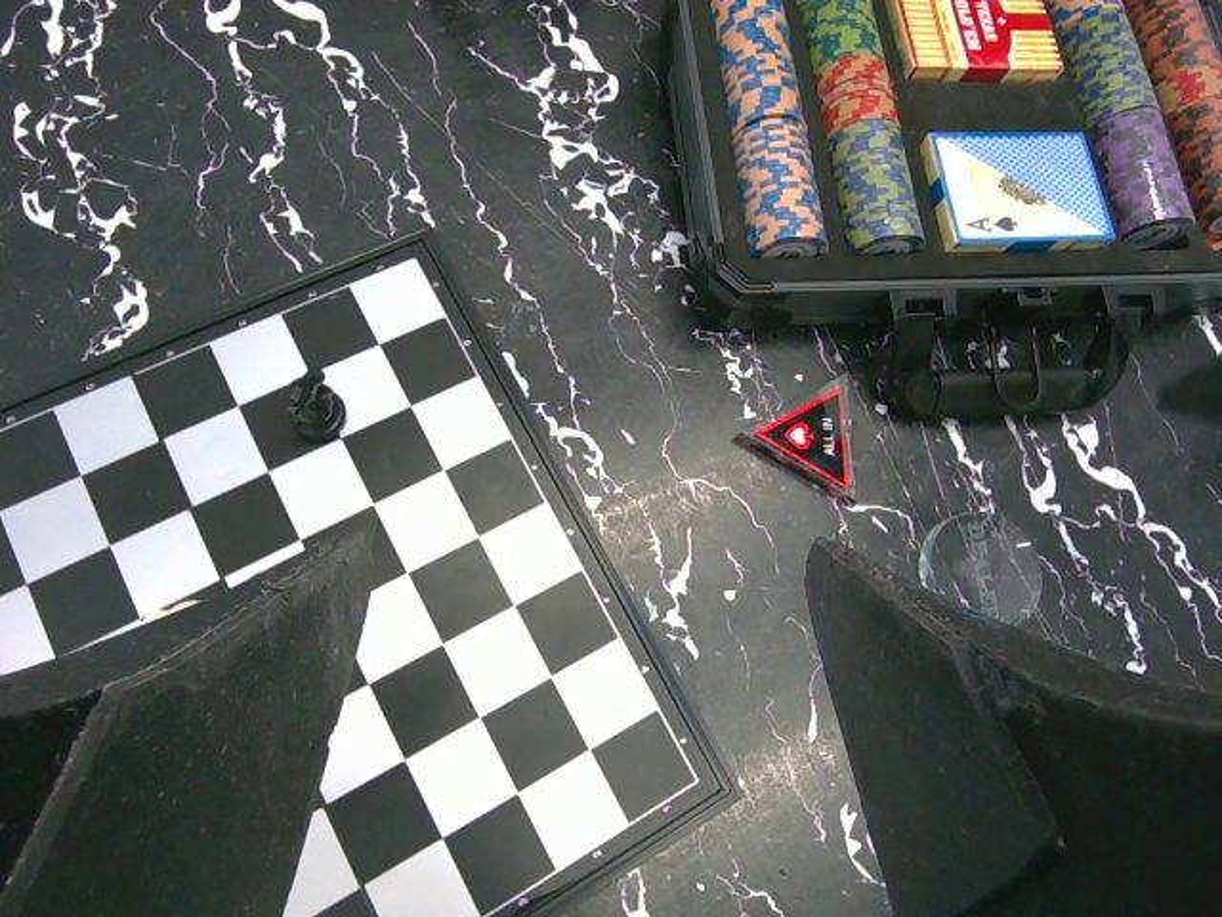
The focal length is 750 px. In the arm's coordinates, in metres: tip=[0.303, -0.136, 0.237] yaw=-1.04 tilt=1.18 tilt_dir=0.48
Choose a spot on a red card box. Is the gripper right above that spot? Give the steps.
Red card box: at (974, 35)
Spot straight below the gripper: (533, 635)
Gap right in the picture ≈ 0.228 m
Gap up in the picture ≈ 0.324 m
Picture right, in the arm's axes = (cos(yaw), sin(yaw)) = (cos(-1.04), sin(-1.04)) = (0.506, -0.862)
Picture up, in the arm's axes = (-sin(yaw), cos(yaw)) = (0.862, 0.506)
Move = gap right × picture right + gap up × picture up = 0.228 × (0.506, -0.862) + 0.324 × (0.862, 0.506) = (0.395, -0.033) m
Target = tip + move = (0.303, -0.136) + (0.395, -0.033) = (0.698, -0.169) m
Length of the move = √(0.395² + (-0.033)²) = 0.396 m
Lined up (within 0.02 m)? 0.396 ≥ 0.02, so no
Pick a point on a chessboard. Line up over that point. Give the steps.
Chessboard: at (382, 631)
Spot straight below the gripper: (533, 635)
Gap right in the picture ≈ -0.067 m
Gap up in the picture ≈ 0.001 m
Picture right, in the arm's axes = (cos(yaw), sin(yaw)) = (cos(-1.04), sin(-1.04)) = (0.506, -0.862)
Picture up, in the arm's axes = (-sin(yaw), cos(yaw)) = (0.862, 0.506)
Move = gap right × picture right + gap up × picture up = -0.067 × (0.506, -0.862) + 0.001 × (0.862, 0.506) = (-0.033, 0.058) m
Target = tip + move = (0.303, -0.136) + (-0.033, 0.058) = (0.270, -0.078) m
Length of the move = √((-0.033)² + 0.058²) = 0.067 m
Lined up before the move (within 0.02 m)? 0.067 ≥ 0.02, so no
